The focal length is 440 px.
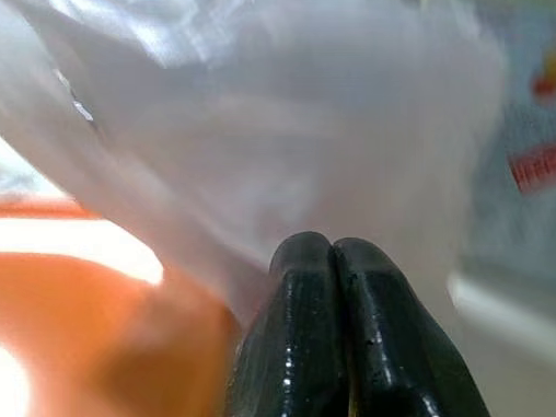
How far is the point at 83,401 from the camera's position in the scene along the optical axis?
143 mm

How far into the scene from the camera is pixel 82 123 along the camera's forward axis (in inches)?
5.88

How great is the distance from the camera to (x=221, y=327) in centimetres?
16.9

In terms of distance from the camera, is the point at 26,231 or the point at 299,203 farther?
the point at 26,231

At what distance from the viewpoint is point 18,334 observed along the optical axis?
0.166 metres

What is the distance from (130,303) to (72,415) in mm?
51

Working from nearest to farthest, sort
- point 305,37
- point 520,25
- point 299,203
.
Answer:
1. point 305,37
2. point 299,203
3. point 520,25

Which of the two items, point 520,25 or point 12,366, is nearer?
point 12,366

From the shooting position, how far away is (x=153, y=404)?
0.141m

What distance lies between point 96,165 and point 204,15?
0.069 metres

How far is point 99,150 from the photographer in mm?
155

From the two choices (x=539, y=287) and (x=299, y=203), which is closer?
(x=299, y=203)

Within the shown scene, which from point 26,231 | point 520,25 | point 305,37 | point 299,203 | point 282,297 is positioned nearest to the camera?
point 282,297

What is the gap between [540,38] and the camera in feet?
0.615

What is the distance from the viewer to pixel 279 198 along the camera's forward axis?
0.142 m

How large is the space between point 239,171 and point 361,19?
0.057 meters

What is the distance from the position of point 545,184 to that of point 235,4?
0.585 ft

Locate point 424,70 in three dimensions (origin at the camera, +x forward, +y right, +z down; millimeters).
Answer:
(126, 42, -40)

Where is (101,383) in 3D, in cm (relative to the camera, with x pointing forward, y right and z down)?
(14.8, -6.0, 5.9)

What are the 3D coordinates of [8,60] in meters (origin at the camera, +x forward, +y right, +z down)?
(0.146, -0.087, -0.047)

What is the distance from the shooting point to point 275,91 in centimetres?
12.4

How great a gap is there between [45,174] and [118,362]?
7.5cm

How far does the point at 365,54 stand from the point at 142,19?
0.063m
